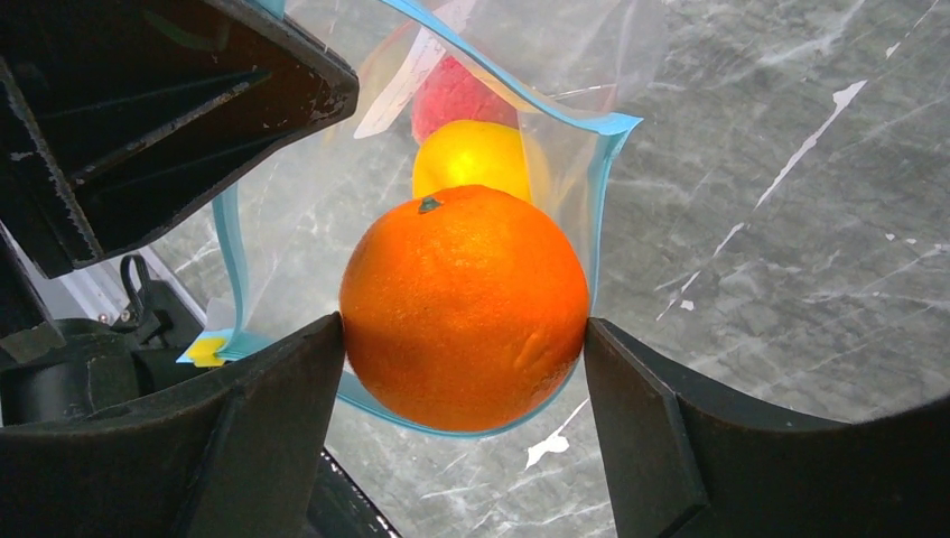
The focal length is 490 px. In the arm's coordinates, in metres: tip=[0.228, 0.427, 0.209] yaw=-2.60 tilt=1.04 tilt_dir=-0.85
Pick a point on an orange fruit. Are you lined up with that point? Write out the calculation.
Orange fruit: at (463, 288)
Spot straight below the gripper: (465, 327)
Gap right in the image ≈ 0.008 m
Gap up in the image ≈ 0.011 m
Image right, in the arm's axes = (cos(yaw), sin(yaw)) = (cos(-2.60), sin(-2.60)) = (-0.857, -0.516)
Image up, in the arm's axes = (-sin(yaw), cos(yaw)) = (0.516, -0.857)
Move = gap right × image right + gap up × image up = 0.008 × (-0.857, -0.516) + 0.011 × (0.516, -0.857) = (-0.001, -0.014) m
Goal = tip + move = (0.228, 0.427) + (-0.001, -0.014) = (0.227, 0.413) m
Length of the move = √((-0.001)² + (-0.014)²) = 0.014 m
Lined up (within 0.02 m)? 0.014 < 0.02, so yes
